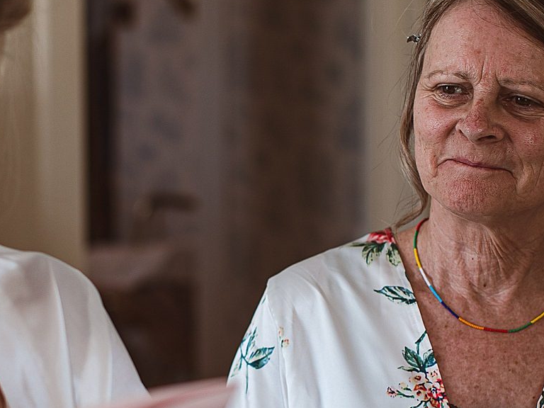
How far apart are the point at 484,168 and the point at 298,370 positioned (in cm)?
35

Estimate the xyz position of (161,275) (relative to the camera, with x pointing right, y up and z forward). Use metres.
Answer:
(-0.44, -0.28, 5.36)

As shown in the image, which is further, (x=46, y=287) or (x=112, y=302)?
(x=112, y=302)

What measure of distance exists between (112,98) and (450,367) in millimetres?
4522

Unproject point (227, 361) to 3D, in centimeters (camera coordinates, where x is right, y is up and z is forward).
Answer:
(-20, -71, 611)

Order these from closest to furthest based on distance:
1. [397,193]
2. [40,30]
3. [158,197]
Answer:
[40,30], [397,193], [158,197]

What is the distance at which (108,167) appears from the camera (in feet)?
20.4

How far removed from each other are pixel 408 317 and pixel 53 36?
2.43m

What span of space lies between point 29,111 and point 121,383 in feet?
9.12

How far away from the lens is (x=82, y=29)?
13.4 ft

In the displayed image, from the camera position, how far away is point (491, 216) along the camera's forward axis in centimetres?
175

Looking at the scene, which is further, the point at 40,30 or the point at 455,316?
the point at 40,30

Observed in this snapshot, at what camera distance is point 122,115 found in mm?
6261

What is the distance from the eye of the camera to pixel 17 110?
3969 millimetres

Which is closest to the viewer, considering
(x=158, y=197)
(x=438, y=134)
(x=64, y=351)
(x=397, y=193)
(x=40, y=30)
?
(x=64, y=351)

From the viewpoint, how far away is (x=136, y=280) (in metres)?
5.14

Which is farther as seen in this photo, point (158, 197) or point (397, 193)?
point (158, 197)

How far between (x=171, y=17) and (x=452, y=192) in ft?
15.0

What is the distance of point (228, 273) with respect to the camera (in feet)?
20.3

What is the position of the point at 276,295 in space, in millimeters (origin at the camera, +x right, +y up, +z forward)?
(6, -121, 1817)

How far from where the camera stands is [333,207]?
5.52 m

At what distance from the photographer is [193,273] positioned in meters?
5.83

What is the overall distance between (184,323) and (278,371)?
3733 mm
